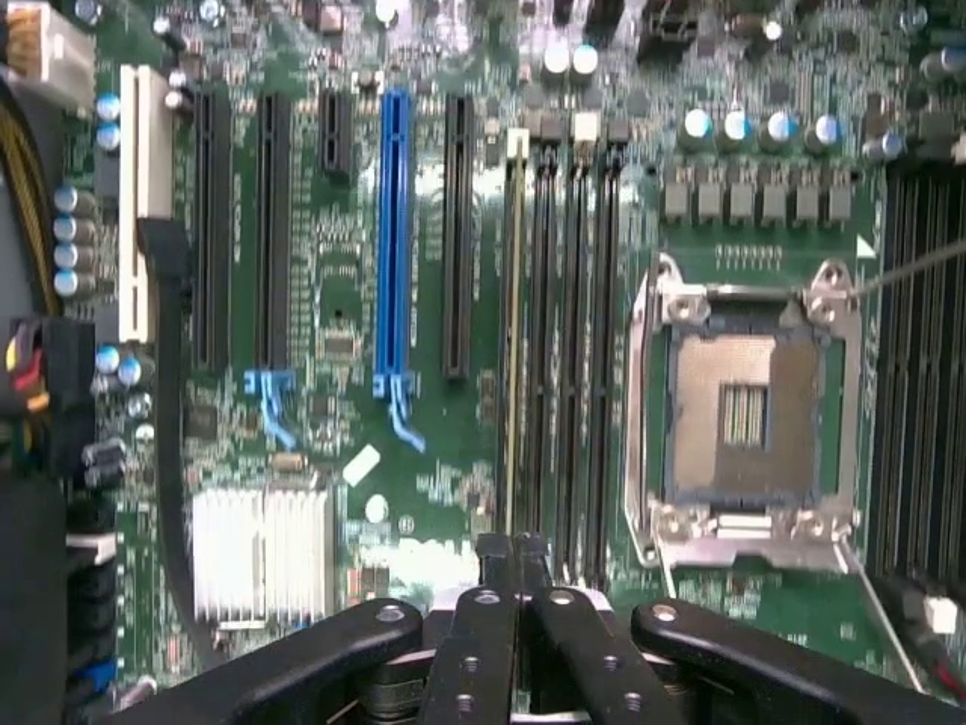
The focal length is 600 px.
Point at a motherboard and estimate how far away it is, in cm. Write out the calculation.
Location: (535, 263)
Edges: (101, 343), (879, 343)
Apparent span = 879 - 101 = 778 px
Real span ≈ 25.9 cm
Distance from the camera = focal length · real span / apparent span = 600 · 25.9 / 778 = 20.0 cm
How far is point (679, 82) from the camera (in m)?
0.193
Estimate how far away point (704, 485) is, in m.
0.195
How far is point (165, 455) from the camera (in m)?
0.198
